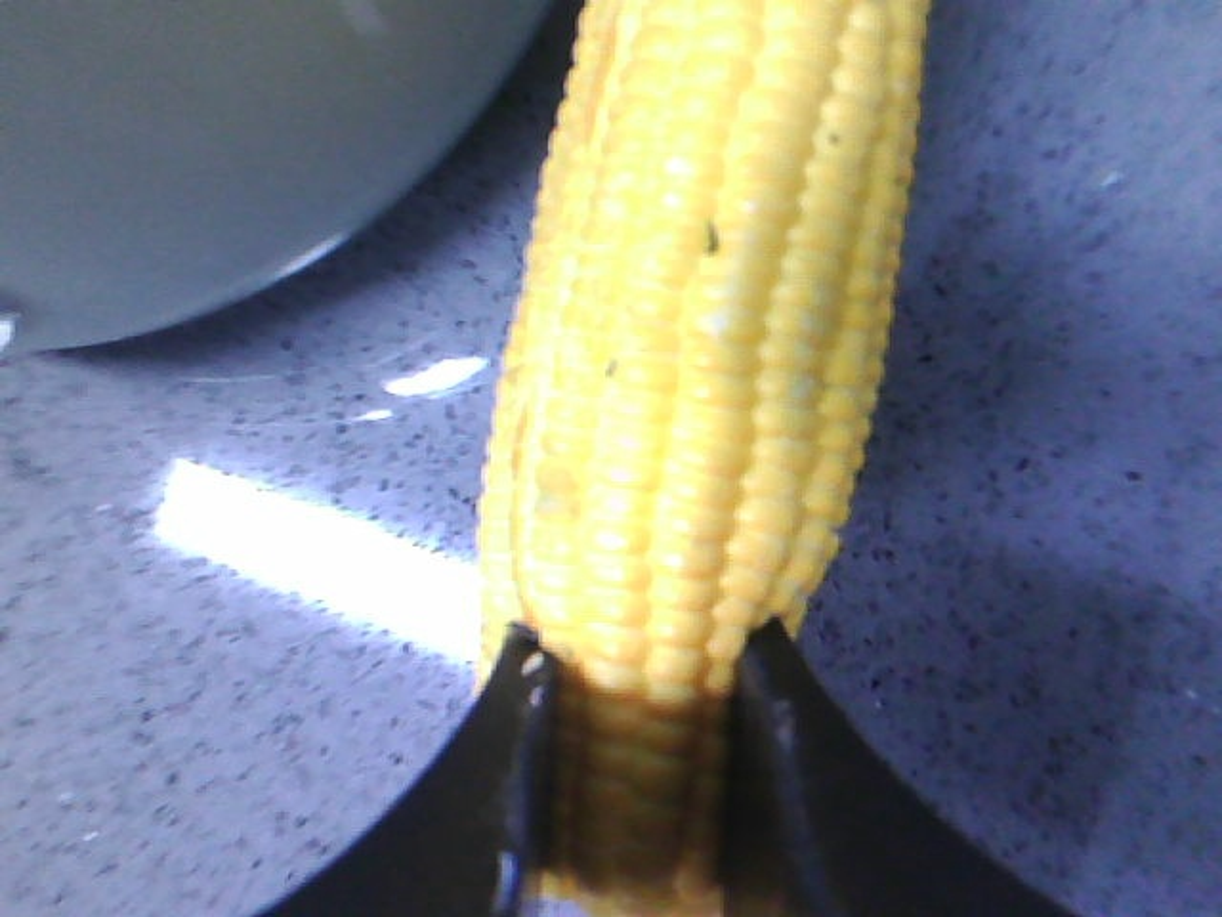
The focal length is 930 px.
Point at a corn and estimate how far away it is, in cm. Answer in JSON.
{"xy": [690, 390], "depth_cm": 9.8}
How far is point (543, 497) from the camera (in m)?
0.104
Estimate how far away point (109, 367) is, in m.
0.213
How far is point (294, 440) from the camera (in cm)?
20.6
